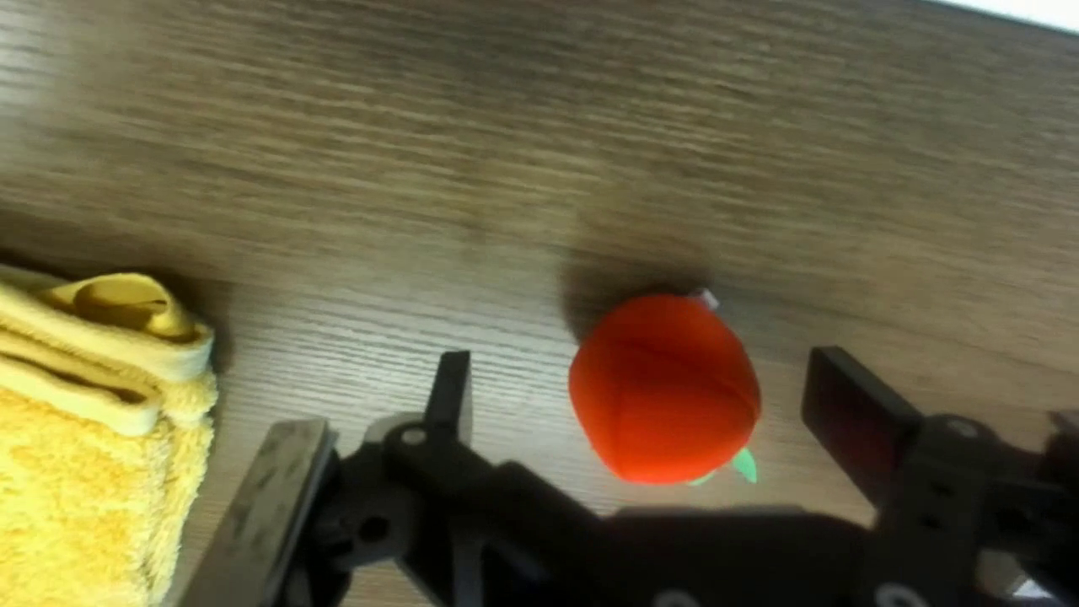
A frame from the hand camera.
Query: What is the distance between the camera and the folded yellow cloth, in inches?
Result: 7.5
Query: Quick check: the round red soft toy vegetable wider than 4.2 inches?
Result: nope
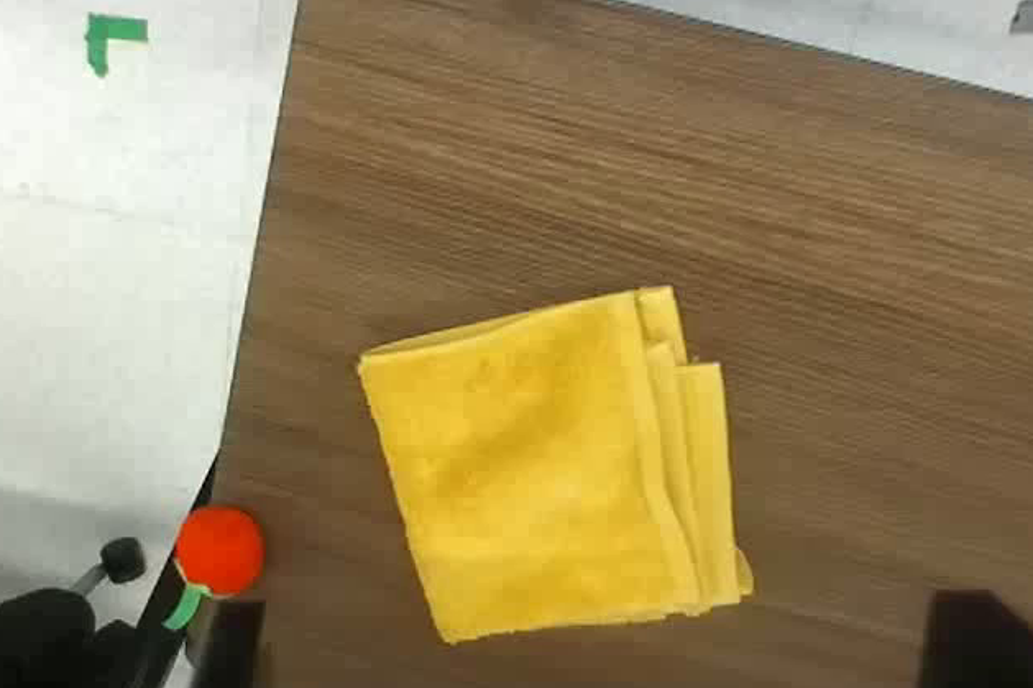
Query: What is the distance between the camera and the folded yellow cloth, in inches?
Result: 26.4
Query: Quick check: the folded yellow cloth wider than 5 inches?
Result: yep
